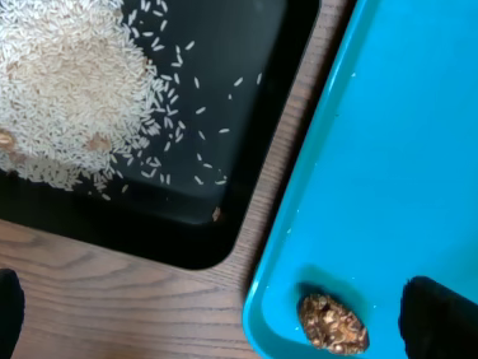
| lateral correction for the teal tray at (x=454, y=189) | right |
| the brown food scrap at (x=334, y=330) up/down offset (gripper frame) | 6.3 in down |
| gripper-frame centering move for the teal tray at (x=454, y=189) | 6.4 in right / 2.9 in down |
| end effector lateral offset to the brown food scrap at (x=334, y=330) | 3.2 in right |
